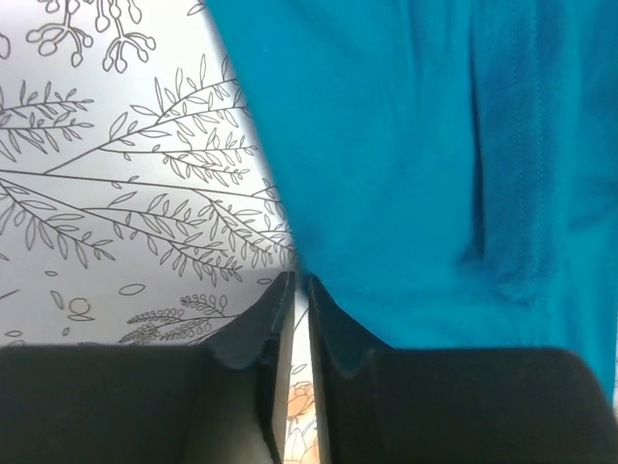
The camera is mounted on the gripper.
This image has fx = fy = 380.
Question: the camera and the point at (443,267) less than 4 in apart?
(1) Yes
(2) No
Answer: 2

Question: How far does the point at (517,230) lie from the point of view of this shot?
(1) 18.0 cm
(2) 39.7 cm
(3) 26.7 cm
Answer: 1

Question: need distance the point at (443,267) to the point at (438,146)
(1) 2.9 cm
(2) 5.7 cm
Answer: 2

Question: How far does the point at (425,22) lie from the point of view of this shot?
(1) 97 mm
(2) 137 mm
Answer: 2

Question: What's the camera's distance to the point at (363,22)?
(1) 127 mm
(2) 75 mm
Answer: 1

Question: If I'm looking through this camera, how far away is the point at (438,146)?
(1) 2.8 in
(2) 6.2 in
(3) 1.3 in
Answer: 2

